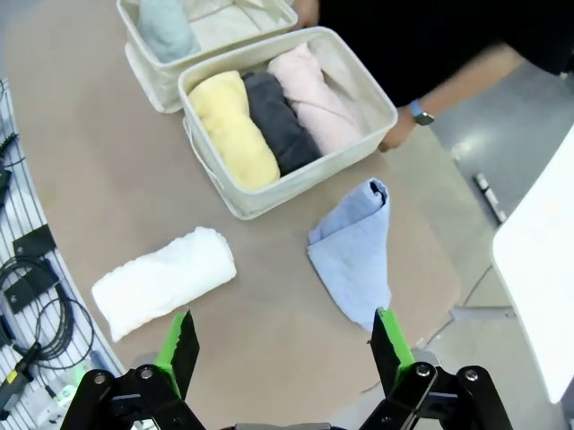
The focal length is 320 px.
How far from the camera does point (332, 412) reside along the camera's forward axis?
0.49 metres

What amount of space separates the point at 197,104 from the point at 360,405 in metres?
1.50

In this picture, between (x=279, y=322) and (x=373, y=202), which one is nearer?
(x=373, y=202)

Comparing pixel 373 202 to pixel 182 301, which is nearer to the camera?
pixel 373 202

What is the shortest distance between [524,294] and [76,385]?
102.8cm

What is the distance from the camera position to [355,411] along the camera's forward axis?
137.4 cm

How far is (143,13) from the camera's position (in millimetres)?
466

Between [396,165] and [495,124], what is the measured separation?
1.03 m

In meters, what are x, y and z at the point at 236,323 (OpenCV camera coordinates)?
(-0.080, 0.162, 0.492)

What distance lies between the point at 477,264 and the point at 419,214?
4.585ft

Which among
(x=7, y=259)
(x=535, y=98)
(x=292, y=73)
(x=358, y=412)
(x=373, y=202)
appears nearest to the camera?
(x=373, y=202)

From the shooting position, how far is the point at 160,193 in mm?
512

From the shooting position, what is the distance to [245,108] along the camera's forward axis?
479mm

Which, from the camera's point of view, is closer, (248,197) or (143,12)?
(248,197)

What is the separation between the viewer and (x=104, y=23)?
0.56m

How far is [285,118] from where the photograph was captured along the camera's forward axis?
19.64 inches

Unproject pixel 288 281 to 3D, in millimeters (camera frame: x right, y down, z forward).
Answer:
(2, 98, 522)

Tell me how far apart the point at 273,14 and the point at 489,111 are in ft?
6.84

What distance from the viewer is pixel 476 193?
5.849 feet

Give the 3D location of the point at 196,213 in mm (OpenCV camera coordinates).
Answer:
(-146, -12, 517)

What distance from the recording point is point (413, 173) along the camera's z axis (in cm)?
171.2

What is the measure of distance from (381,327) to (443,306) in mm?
533

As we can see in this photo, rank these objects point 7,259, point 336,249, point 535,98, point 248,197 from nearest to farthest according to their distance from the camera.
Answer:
point 248,197 → point 336,249 → point 7,259 → point 535,98
